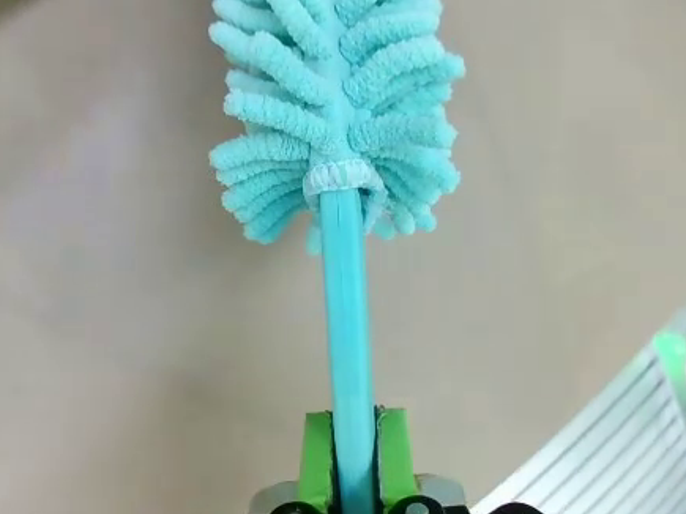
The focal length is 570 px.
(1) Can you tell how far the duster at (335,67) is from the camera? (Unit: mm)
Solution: Estimated at 128 millimeters.
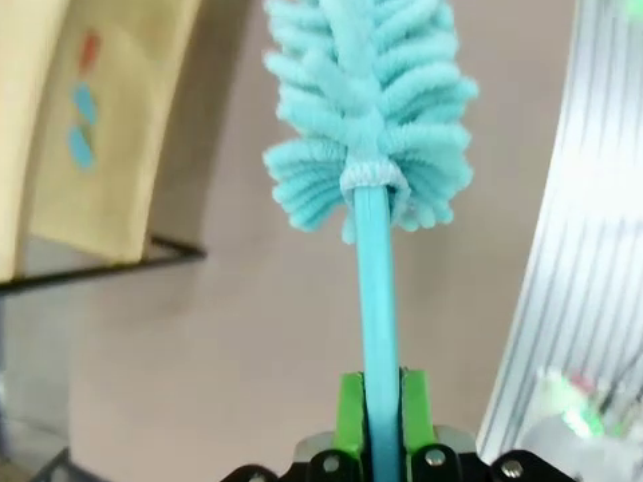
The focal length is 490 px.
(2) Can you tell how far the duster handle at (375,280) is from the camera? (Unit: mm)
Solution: Estimated at 127 millimeters.
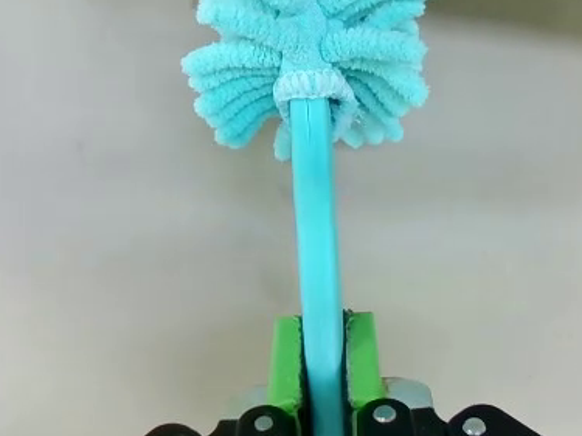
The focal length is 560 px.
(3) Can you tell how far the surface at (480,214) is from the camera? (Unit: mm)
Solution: Estimated at 235 millimeters.
